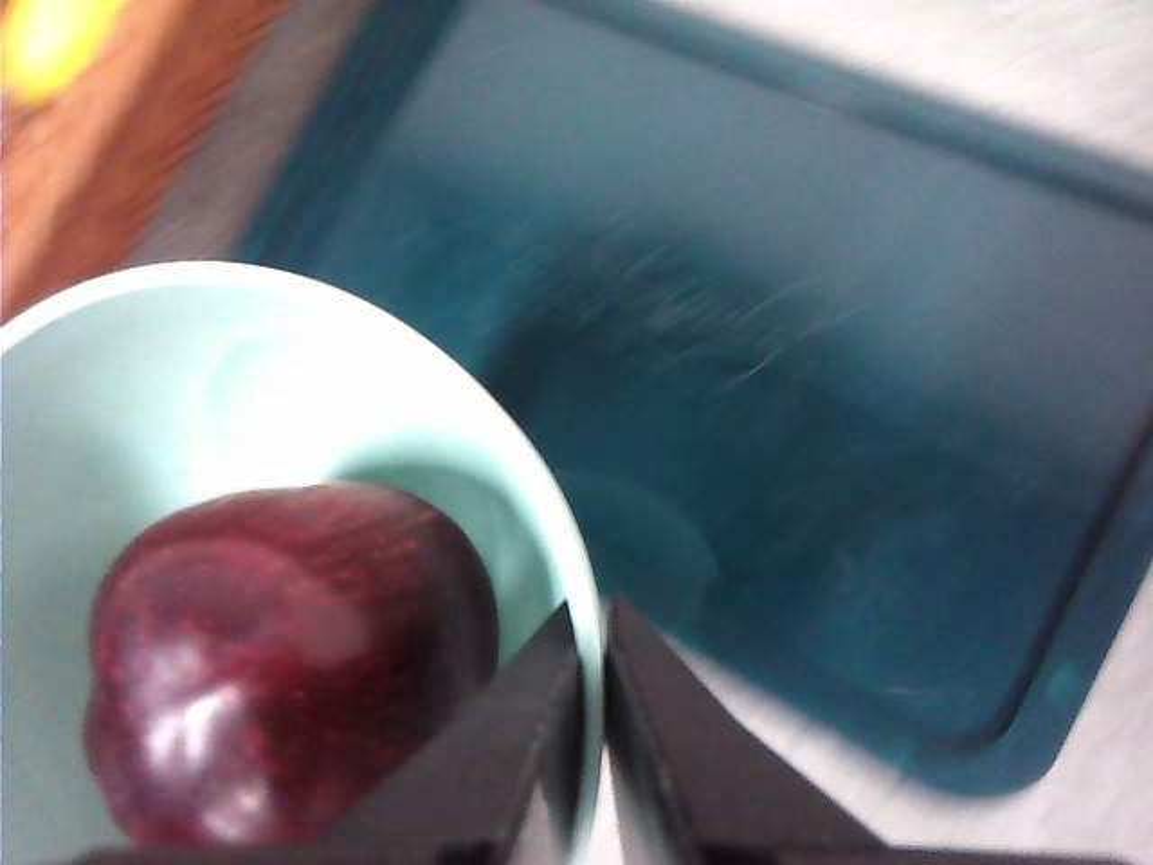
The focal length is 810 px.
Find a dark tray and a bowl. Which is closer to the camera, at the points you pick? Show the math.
Dark tray: at (811, 319), depth ≈ 22.1 cm
Bowl: at (173, 386), depth ≈ 14.9 cm
Comparison: 14.9 < 22.1
Closer: bowl
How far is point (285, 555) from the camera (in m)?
0.124
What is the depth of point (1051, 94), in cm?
21.9
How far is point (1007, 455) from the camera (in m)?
0.205
